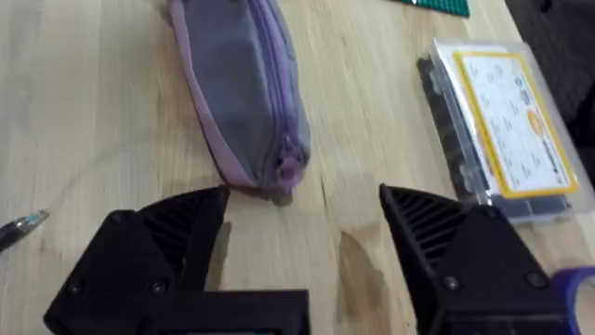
Query: The point at (x=549, y=250) is how far from the camera? Roughly is fine.
Result: 34 cm
Query: Given the point at (x=508, y=198) and the point at (x=571, y=74), return the one farther from the camera.
Result: The point at (x=571, y=74)
Query: Of the point at (x=104, y=67) and the point at (x=234, y=114), which has the smaller depth?
Result: The point at (x=234, y=114)
Query: Estimate depth: the point at (x=403, y=180). Roughly is fine.
Result: 33 cm
Query: If you stretched a string from the point at (x=363, y=57) straight to the point at (x=104, y=67), how long would it be? Roughly is fine.
Result: 25 cm
